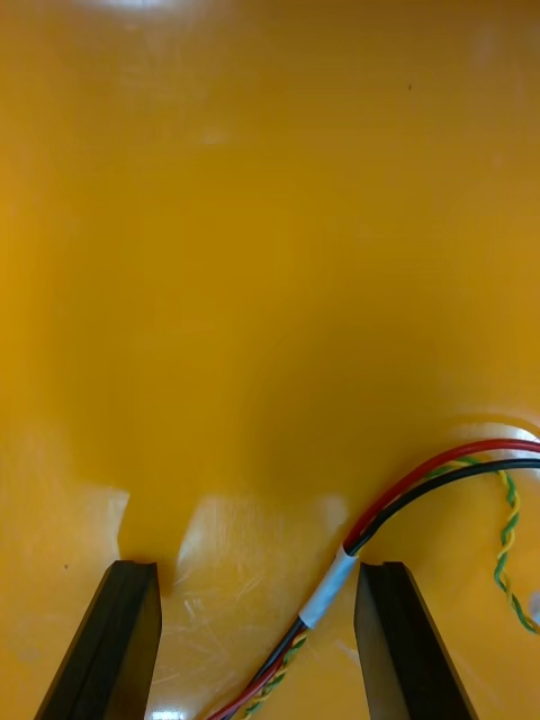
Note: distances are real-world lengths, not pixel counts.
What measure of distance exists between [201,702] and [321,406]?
0.316ft

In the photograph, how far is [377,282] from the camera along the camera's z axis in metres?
0.079

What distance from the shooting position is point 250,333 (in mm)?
83

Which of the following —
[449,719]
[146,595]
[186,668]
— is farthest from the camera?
[186,668]

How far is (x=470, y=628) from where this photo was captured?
0.367 feet

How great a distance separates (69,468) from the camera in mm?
93

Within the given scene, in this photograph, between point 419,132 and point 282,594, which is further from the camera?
point 282,594

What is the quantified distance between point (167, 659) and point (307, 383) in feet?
0.284

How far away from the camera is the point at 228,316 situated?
8.1 cm

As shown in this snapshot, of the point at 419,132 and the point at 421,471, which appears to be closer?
the point at 419,132

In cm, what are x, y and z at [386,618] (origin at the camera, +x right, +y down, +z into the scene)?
(2.4, 4.9, 8.4)

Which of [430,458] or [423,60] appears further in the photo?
[430,458]

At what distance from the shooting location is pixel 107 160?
0.235 ft

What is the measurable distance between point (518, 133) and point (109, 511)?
0.347 feet

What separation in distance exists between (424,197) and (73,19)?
60mm

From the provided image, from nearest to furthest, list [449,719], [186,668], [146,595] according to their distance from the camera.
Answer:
[449,719] → [146,595] → [186,668]

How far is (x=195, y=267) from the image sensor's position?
0.256ft

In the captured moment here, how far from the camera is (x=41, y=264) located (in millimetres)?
78

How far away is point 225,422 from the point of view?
8.9 centimetres

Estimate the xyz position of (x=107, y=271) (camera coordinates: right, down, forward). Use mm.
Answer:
(-27, -16, 78)

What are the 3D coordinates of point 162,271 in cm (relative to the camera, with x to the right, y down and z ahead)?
(-1.7, -1.5, 7.8)

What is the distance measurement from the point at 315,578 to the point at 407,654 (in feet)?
0.101

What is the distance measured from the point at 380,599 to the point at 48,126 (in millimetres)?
104
